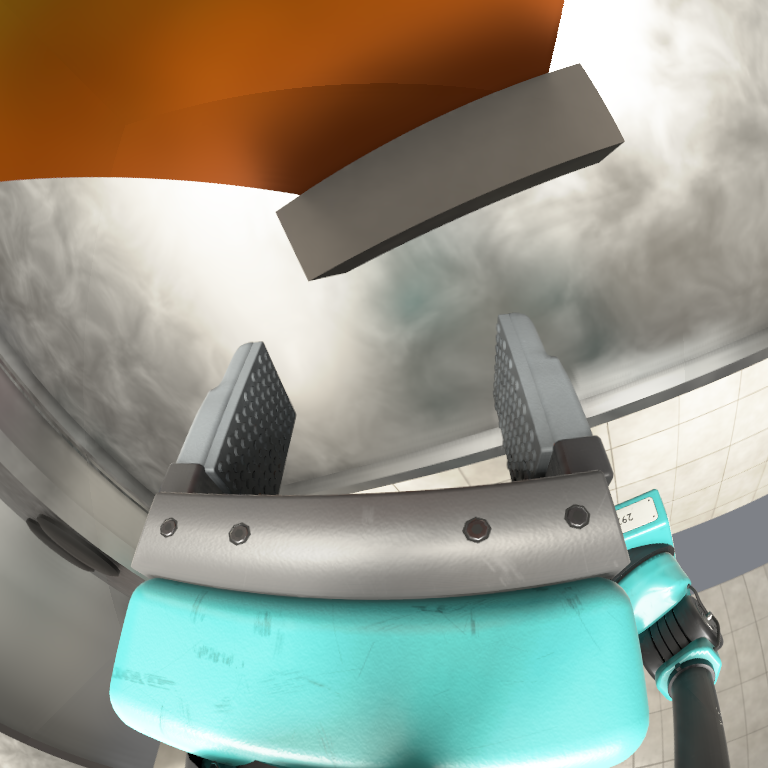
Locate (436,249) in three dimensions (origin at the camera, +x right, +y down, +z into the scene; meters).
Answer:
(0.031, -0.079, 0.215)

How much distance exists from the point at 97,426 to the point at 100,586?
131.6 cm

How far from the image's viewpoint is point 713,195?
154 millimetres

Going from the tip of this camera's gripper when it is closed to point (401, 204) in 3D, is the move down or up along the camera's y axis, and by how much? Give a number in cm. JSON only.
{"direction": "up", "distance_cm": 4.4}

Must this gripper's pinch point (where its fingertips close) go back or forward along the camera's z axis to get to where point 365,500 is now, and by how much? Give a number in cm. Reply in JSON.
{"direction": "back", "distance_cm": 6.4}

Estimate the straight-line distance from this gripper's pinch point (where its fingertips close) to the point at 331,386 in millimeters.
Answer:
167

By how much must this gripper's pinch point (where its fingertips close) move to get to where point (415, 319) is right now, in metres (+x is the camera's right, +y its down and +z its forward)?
(0.020, -0.037, 0.115)

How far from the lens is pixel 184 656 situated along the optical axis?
47mm

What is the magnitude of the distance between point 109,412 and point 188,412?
0.133 metres

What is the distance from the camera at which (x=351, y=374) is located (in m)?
0.283

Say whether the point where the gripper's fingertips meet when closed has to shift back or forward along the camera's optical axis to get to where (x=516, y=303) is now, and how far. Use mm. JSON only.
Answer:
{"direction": "forward", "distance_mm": 97}

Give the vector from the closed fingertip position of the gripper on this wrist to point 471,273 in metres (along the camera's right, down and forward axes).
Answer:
(0.053, -0.062, 0.090)

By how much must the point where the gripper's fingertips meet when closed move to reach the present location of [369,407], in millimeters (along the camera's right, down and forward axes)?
(-12, 23, 171)

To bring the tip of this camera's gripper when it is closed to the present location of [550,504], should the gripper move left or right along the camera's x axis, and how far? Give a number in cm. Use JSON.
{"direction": "right", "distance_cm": 2.9}

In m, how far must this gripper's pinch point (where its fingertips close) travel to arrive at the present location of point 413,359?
0.138

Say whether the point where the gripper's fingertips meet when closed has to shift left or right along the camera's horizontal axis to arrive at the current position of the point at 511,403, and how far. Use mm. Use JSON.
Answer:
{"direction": "right", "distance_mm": 35}

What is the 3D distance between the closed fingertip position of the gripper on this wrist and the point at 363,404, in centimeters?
17.2

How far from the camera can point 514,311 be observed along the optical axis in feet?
0.762

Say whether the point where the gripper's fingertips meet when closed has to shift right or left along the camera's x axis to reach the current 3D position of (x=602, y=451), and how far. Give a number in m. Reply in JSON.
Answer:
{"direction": "right", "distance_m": 0.046}
